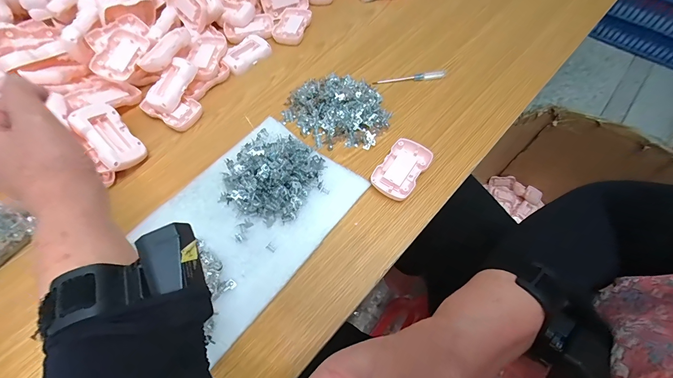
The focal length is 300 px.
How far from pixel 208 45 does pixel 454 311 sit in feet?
1.746

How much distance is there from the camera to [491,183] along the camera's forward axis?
47.14 inches

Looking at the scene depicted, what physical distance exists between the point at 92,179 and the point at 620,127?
1106 mm

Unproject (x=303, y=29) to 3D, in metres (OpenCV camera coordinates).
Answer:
(-0.060, -0.297, 0.563)

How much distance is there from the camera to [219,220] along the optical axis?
378 millimetres

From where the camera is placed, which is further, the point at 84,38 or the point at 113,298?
the point at 84,38

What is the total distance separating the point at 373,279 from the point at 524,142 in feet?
2.925

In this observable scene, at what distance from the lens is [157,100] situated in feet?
1.473

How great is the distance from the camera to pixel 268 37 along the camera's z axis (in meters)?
0.551

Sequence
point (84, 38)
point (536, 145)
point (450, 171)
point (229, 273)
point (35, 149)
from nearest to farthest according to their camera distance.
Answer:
1. point (35, 149)
2. point (229, 273)
3. point (450, 171)
4. point (84, 38)
5. point (536, 145)

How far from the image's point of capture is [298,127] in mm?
458

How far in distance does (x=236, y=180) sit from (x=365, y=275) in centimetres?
19.7

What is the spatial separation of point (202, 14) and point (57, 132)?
391mm

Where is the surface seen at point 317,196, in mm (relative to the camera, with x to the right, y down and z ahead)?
(-25, 10, 391)

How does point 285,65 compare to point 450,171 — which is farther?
point 285,65

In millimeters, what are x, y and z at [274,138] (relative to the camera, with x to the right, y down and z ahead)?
(-88, -72, 432)

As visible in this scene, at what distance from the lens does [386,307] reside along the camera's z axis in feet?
3.428

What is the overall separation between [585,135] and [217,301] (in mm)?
1037

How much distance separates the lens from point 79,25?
466 mm

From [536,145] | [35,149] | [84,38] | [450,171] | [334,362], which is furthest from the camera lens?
[536,145]

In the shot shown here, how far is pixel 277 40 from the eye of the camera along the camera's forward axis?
55.2 centimetres

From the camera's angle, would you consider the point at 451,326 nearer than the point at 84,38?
Yes

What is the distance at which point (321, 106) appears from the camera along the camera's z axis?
459 millimetres
